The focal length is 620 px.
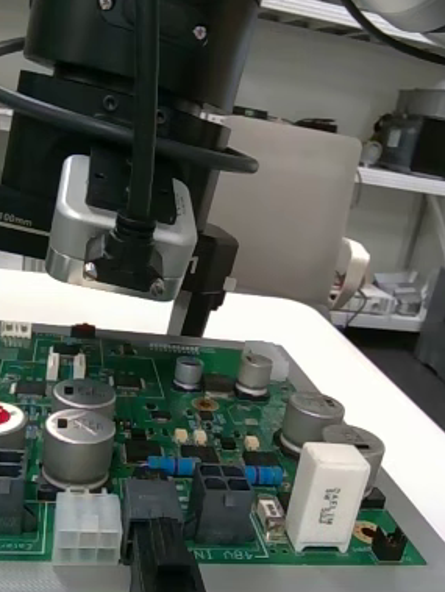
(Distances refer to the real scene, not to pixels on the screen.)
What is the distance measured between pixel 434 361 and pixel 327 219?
1111 millimetres

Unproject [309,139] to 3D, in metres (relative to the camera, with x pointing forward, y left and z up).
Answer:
(1.872, -0.255, 0.455)

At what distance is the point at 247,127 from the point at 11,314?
133.7 centimetres

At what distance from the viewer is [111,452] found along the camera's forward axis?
5.97 inches

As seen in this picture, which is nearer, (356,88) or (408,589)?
(408,589)

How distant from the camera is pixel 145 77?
0.511 feet

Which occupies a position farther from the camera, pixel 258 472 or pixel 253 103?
pixel 253 103

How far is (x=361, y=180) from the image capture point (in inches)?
105.57

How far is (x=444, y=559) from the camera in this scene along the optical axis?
0.143 meters

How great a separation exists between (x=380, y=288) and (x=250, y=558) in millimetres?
2837

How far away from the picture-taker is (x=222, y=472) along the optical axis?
14.2 centimetres

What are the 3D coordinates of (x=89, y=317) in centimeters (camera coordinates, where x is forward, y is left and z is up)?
(68.6, 15.0, -2.5)

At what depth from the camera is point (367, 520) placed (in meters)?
0.154

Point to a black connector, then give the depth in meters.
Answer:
(145, 503), 0.131 meters

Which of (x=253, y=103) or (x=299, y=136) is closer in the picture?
(x=299, y=136)

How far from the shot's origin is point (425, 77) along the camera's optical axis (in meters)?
2.944

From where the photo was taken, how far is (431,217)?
9.945 feet

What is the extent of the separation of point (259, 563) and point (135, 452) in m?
0.050
